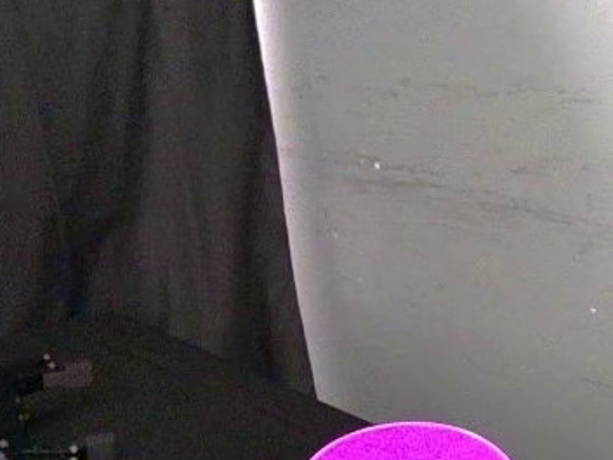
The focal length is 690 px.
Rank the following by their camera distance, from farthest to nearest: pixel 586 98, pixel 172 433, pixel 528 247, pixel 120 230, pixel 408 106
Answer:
1. pixel 120 230
2. pixel 408 106
3. pixel 528 247
4. pixel 586 98
5. pixel 172 433

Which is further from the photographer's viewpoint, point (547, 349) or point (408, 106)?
point (408, 106)

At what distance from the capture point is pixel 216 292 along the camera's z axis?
1.04 metres

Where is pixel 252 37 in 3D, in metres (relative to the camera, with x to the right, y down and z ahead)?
(-0.070, -0.256, 0.944)

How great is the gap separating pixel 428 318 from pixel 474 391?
0.384ft

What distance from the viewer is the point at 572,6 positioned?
69.5 cm

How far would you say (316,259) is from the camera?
1066mm

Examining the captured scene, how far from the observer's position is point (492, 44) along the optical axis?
2.530 ft

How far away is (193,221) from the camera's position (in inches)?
40.39

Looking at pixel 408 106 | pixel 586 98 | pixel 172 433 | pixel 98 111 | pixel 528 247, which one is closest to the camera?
pixel 172 433

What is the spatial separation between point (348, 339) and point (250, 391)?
37.3cm

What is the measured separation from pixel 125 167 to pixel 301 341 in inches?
13.59

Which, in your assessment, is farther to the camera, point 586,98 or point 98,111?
point 98,111

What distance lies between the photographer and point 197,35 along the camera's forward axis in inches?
38.26

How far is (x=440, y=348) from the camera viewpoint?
924mm

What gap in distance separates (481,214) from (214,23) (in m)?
0.45

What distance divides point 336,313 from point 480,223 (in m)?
0.32

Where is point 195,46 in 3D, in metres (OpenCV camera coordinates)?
(-0.151, -0.251, 0.975)

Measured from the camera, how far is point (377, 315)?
99.8 centimetres

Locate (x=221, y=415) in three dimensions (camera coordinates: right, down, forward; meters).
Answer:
(-0.083, 0.182, 0.664)

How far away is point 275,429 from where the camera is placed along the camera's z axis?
0.63 m

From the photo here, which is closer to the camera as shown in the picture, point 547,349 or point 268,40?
point 547,349

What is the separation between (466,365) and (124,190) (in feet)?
1.73
